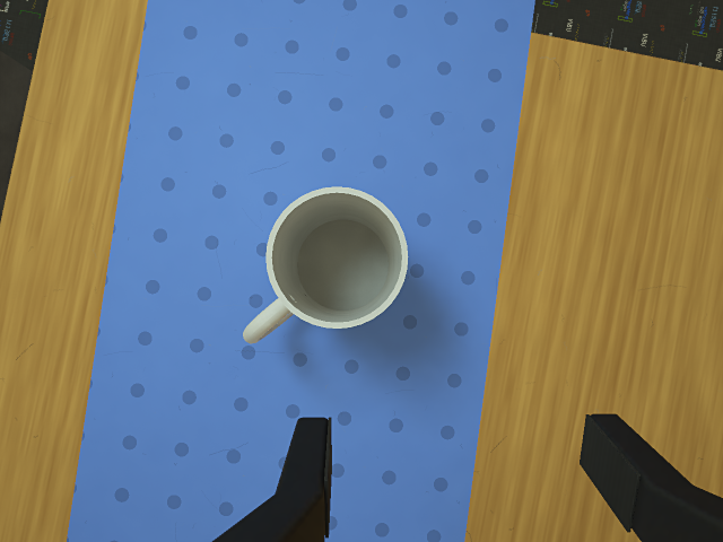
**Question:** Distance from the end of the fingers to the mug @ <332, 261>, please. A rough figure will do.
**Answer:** approximately 24 cm

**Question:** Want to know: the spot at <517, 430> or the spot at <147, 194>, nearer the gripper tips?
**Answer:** the spot at <517, 430>

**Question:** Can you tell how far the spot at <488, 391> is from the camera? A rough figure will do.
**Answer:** approximately 36 cm

